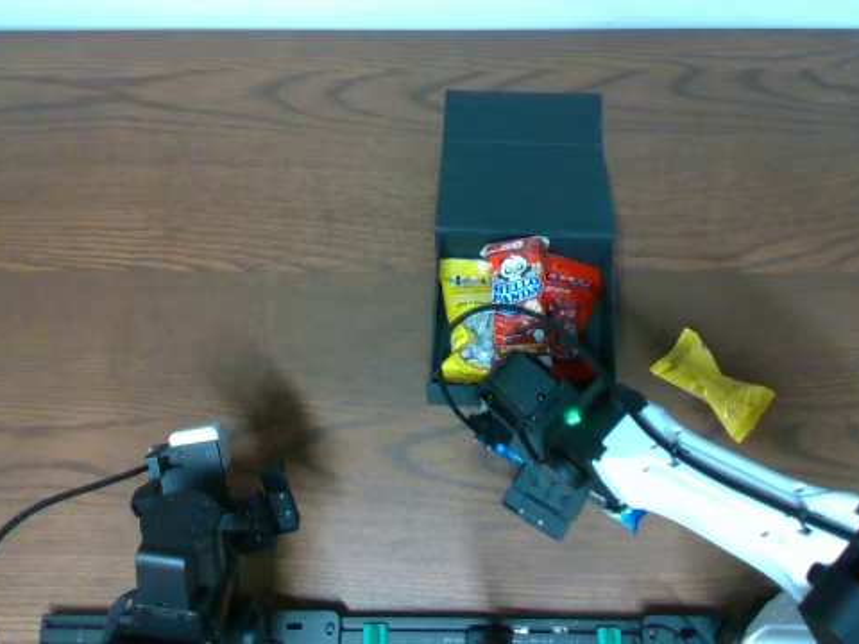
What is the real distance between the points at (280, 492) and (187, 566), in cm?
16.5
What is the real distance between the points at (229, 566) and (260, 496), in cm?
6.3
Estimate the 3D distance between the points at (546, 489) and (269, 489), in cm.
25.5
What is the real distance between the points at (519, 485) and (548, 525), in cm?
5.3
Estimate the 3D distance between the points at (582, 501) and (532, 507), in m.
0.050
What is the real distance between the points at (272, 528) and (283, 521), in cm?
1.4
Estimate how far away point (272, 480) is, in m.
0.724
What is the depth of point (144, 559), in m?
0.564
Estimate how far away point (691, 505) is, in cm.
51.2
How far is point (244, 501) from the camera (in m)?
0.700
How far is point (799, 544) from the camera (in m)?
0.451
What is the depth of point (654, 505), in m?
0.560
